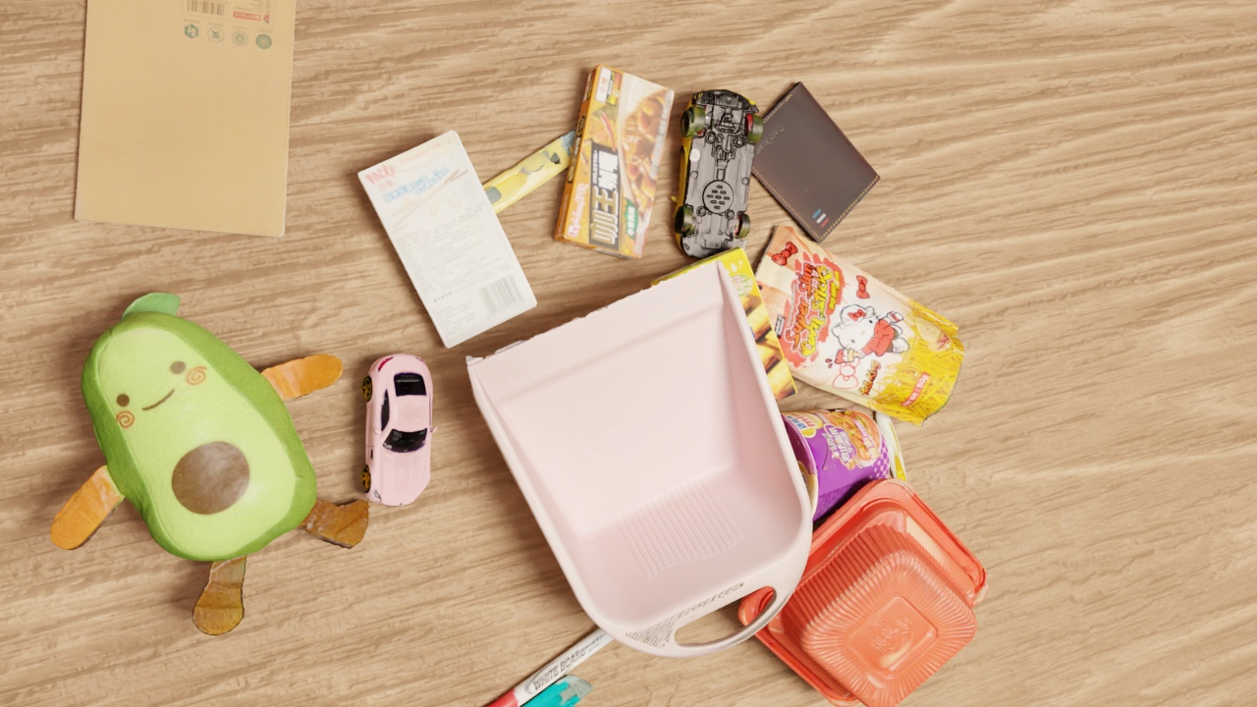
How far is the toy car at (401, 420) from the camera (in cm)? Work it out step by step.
Edge pixels: (397, 353), (397, 506)
True span ~ 12.2 cm
Span in the image = 506 - 353 = 153 px
Focal length ~ 900 px
Depth = focal length * true span / span in the image = 900 * 12.2 / 153 = 71.8 cm
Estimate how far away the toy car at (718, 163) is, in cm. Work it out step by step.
Edge pixels: (723, 89), (712, 255)
True span ~ 14.9 cm
Span in the image = sqrt((723 - 712)**2 + (255 - 89)**2) = 166 px
Depth = focal length * true span / span in the image = 900 * 14.9 / 166 = 80.8 cm
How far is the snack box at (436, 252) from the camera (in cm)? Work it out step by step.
Edge pixels: (405, 151), (491, 328)
True span ~ 16.0 cm
Span in the image = sqrt((491 - 405)**2 + (328 - 151)**2) = 197 px
Depth = focal length * true span / span in the image = 900 * 16.0 / 197 = 73.1 cm
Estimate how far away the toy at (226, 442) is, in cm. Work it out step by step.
Edge pixels: (207, 329), (207, 634)
True span ~ 22.4 cm
Span in the image = 634 - 329 = 305 px
Depth = focal length * true span / span in the image = 900 * 22.4 / 305 = 66.1 cm
